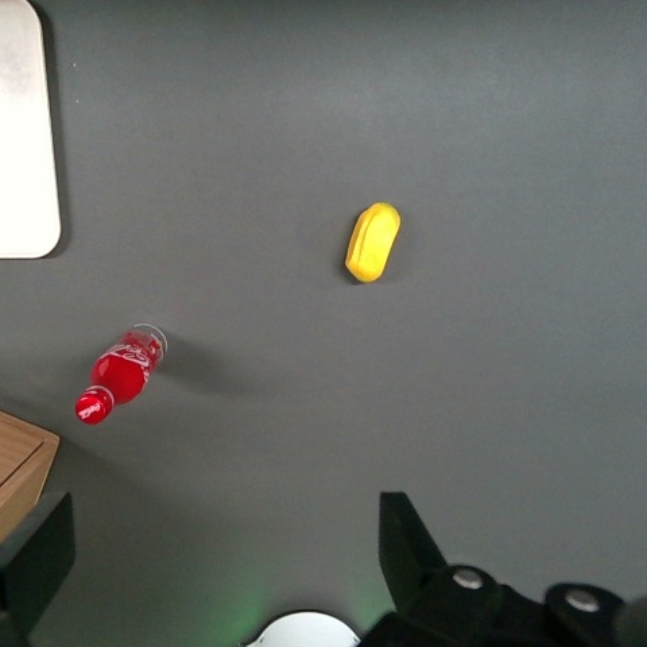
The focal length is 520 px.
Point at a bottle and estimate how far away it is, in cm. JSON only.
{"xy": [121, 371], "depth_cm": 49.0}
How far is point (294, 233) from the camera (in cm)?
57.1
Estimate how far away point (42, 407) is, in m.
0.635
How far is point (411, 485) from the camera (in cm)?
64.4
